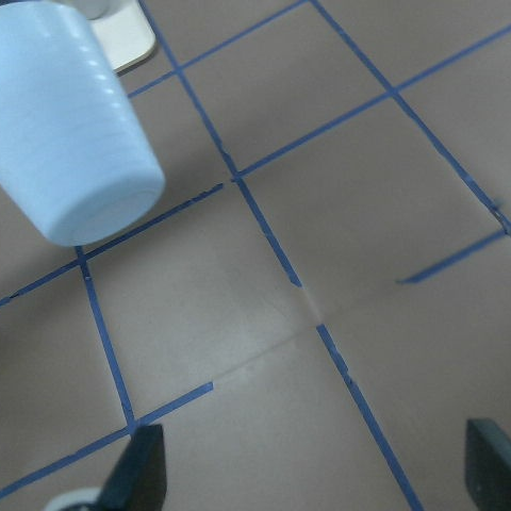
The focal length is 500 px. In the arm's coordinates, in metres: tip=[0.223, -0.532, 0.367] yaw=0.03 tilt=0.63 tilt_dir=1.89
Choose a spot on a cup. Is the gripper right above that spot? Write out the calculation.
Cup: pixel (29, 91)
Spot straight below the gripper: (371, 486)
Gap right in the image ≈ -0.120 m
Gap up in the image ≈ 0.155 m
Image right, in the arm's axes = (cos(yaw), sin(yaw)) = (cos(0.03), sin(0.03)) = (1.000, 0.030)
Image up, in the arm's axes = (-sin(yaw), cos(yaw)) = (-0.030, 1.000)
Move = gap right * image right + gap up * image up = -0.120 * (1.000, 0.030) + 0.155 * (-0.030, 1.000) = (-0.125, 0.151) m
New position = tip + move = (0.223, -0.532) + (-0.125, 0.151) = (0.098, -0.381) m
Length of the move = sqrt((-0.125)^2 + 0.151^2) = 0.196 m
Lined up (within 0.02 m)? 0.196 >= 0.02, so no
